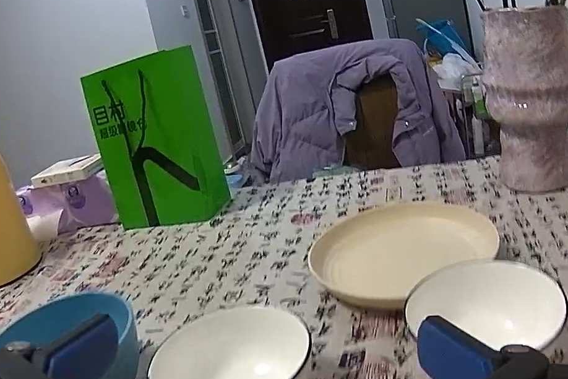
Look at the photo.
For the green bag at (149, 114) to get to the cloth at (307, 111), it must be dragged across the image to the right.
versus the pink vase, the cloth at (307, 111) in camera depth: farther
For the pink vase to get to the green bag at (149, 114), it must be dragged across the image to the left.
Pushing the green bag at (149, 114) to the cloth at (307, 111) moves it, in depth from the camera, farther
